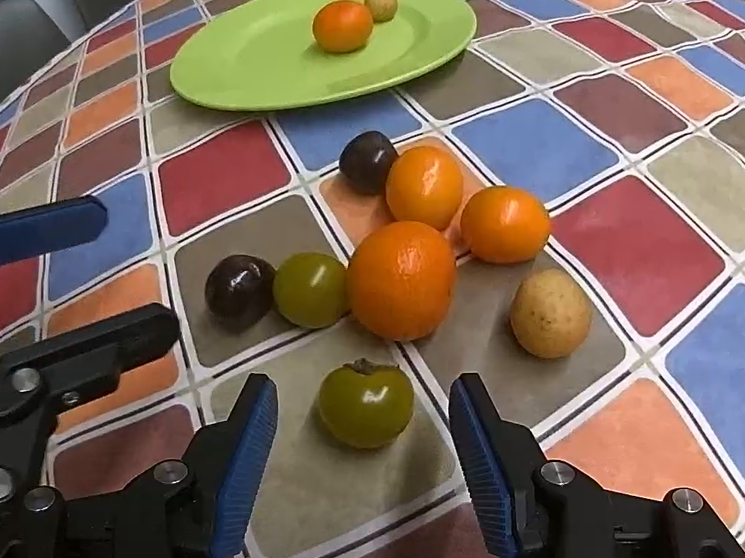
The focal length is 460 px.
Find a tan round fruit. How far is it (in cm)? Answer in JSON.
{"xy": [549, 310], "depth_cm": 13.7}
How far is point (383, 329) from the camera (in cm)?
14.7
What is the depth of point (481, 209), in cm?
16.6
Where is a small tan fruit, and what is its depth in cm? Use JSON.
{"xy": [383, 2], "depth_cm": 31.0}
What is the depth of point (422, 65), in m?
0.241
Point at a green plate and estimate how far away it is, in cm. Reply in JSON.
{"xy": [253, 60], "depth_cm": 30.9}
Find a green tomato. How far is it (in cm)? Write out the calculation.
Position in the image: (366, 401)
Edges: (318, 395), (411, 413)
Size in the image = √((411 - 318)² + (413 - 395)²) = 95 px
Real size ≈ 2.8 cm
Depth = focal length × real size / size in the image = 460 × 2.8 / 95 = 13.6 cm
